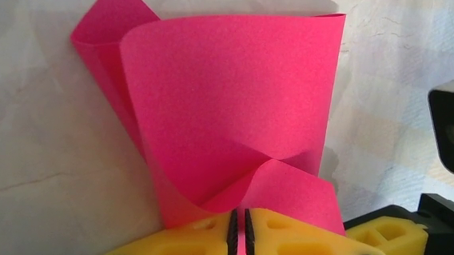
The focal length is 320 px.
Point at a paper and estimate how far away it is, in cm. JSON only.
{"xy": [220, 97], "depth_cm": 7.6}
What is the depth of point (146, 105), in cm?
6.3
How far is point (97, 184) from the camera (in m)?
0.062
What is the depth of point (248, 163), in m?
0.090
